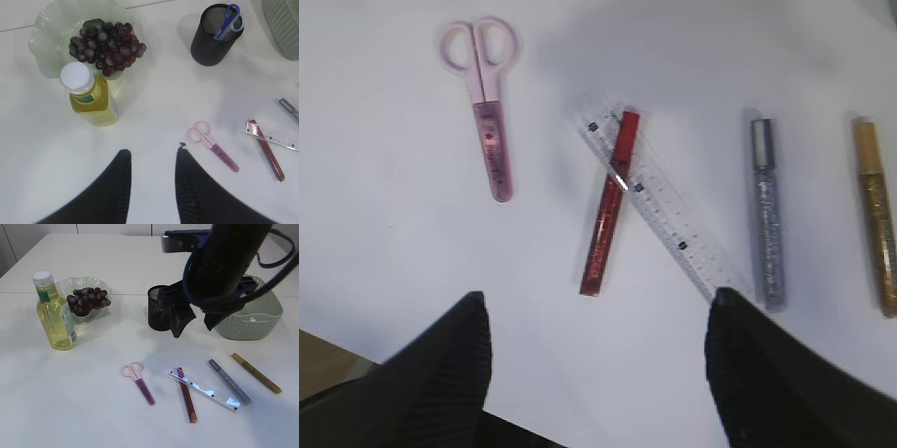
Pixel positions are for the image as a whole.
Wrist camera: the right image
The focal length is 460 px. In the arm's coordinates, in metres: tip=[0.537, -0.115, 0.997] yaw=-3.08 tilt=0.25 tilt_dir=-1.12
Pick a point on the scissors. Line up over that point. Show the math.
Scissors: at (486, 113)
Where the gripper would land: (617, 188)
Error right in the image ≈ -0.090 m
Error up in the image ≈ 0.049 m
Image right, in the arm's axes = (cos(yaw), sin(yaw)) = (cos(-3.08), sin(-3.08)) = (-0.998, -0.062)
Image up, in the arm's axes = (-sin(yaw), cos(yaw)) = (0.062, -0.998)
Move = error right · image right + error up · image up = -0.090 · (-0.998, -0.062) + 0.049 · (0.062, -0.998) = (0.093, -0.043) m
Target = tip + move = (0.537, -0.115) + (0.093, -0.043) = (0.630, -0.158) m
Distance to move = √(0.093² + (-0.043)²) = 0.102 m
Lined up before moving (within 0.02 m)? 0.102 ≥ 0.02, so no
